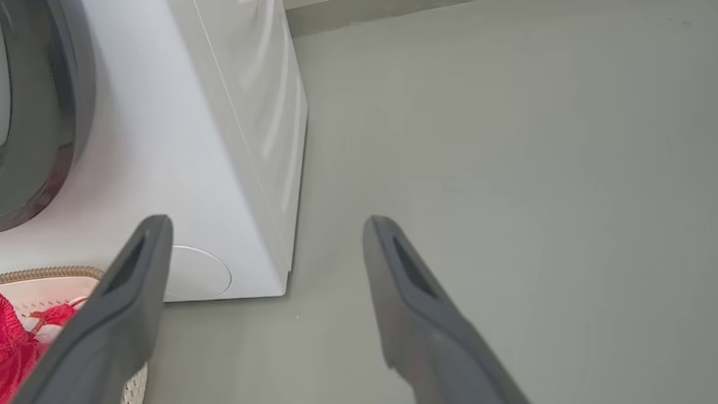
**Question:** which one is more distant pixel (507, 240) or pixel (692, 38)
**Answer:** pixel (692, 38)

**Question:** How far does the camera sit from pixel (498, 151) in inches? Just the number.
**Answer:** 27.5

**Question:** Straight-line distance, pixel (439, 86) to pixel (498, 151) in inches? Just the number.
**Answer:** 6.9

**Question:** does pixel (439, 86) sit closer to the lens than pixel (357, 174) does
Write 1 for yes and 0 for no.
**Answer:** 0

**Question:** So how far away from us is pixel (3, 305) in this picture in inches? Just the number.
**Answer:** 15.3

**Question:** What's the as-the-crow-flies distance from pixel (717, 265) to pixel (507, 240) in inches? Just the number.
**Answer:** 7.2

**Question:** Say whether pixel (717, 265) is located less than 15 in from the camera that shot this. Write 1 for yes and 0 for no.
**Answer:** 0

